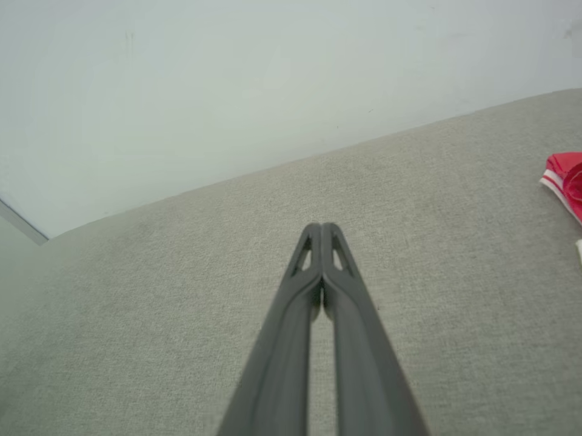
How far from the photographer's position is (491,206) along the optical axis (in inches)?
9.51

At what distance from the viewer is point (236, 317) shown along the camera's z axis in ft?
0.851

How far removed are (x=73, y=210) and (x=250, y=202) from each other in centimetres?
74.1

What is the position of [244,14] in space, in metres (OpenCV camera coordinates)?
(-0.081, -0.351, 0.508)

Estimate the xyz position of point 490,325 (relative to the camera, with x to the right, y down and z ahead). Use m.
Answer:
(0.127, 0.069, 0.177)

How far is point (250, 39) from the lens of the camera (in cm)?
53.0

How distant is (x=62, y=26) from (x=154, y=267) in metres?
0.534

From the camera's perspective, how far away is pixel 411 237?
249 millimetres

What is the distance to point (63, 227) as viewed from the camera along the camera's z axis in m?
0.947

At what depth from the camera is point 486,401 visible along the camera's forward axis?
152mm

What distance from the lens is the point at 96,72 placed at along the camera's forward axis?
614mm

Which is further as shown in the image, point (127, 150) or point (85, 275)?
point (127, 150)

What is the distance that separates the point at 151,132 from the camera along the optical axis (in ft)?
2.236

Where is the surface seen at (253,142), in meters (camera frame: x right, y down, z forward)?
(-0.081, -0.168, 0.657)

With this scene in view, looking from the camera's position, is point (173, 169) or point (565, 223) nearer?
point (565, 223)

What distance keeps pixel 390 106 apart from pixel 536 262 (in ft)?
1.483

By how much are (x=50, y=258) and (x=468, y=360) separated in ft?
2.188

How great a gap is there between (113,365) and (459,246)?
0.321 m

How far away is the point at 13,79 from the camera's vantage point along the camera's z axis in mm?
651

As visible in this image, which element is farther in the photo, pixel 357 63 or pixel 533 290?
pixel 357 63

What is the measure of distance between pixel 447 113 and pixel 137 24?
60.4cm

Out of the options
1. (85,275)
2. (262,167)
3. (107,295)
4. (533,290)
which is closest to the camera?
(533,290)

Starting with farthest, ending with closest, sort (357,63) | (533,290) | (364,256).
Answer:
1. (357,63)
2. (364,256)
3. (533,290)
